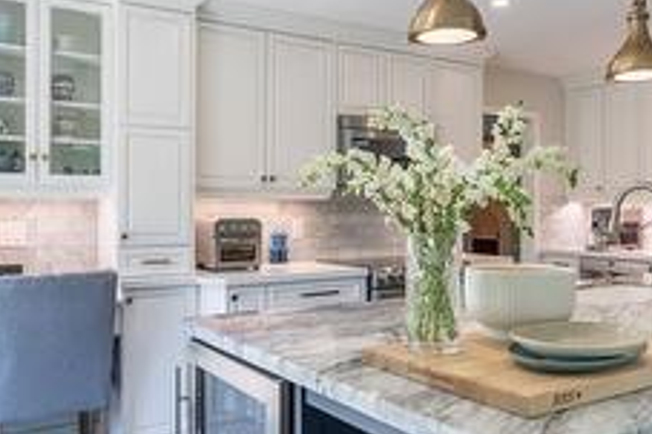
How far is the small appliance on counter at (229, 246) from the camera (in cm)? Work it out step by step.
Opposite edges: (195, 243), (264, 243)
Real span ≈ 39.2 cm
Apparent span = 264 - 195 = 69 px
Focal length ≈ 700 px
Distance from the camera = focal length · real span / apparent span = 700 · 39.2 / 69 = 397.7 cm
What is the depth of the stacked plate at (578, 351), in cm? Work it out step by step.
Opposite edges: (508, 347), (647, 347)
Real span ≈ 27.1 cm
Apparent span = 647 - 508 = 139 px
Distance from the camera = focal length · real span / apparent span = 700 · 27.1 / 139 = 136.5 cm
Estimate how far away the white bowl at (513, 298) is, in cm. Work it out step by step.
Opposite edges: (463, 298), (576, 298)
Real span ≈ 26.3 cm
Apparent span = 576 - 463 = 113 px
Distance from the camera = focal length · real span / apparent span = 700 · 26.3 / 113 = 162.9 cm
